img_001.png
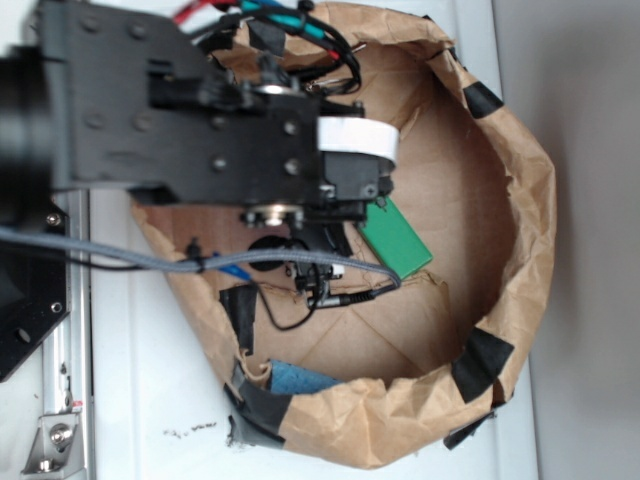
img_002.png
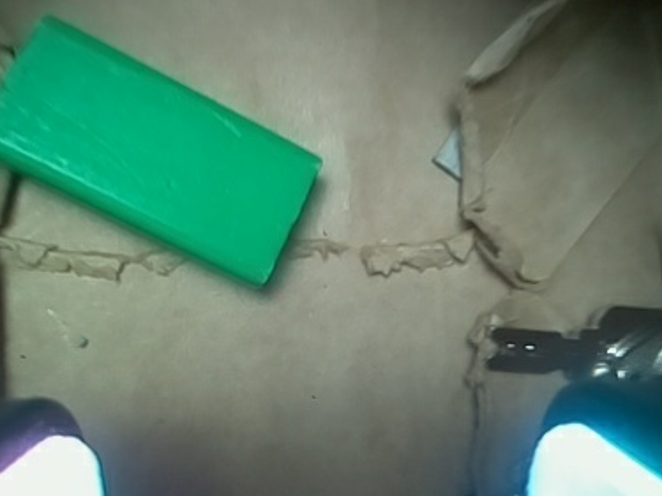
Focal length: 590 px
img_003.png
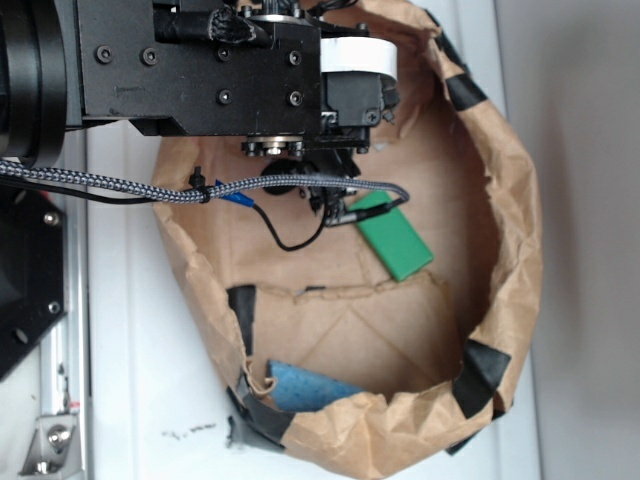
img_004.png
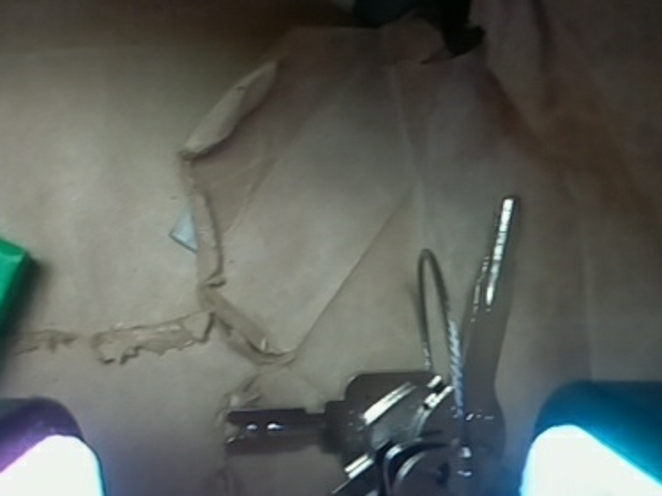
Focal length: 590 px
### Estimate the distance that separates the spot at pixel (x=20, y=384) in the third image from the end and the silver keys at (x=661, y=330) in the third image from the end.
approx. 14.1 centimeters

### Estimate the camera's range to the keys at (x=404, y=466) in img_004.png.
approx. 12.6 centimeters

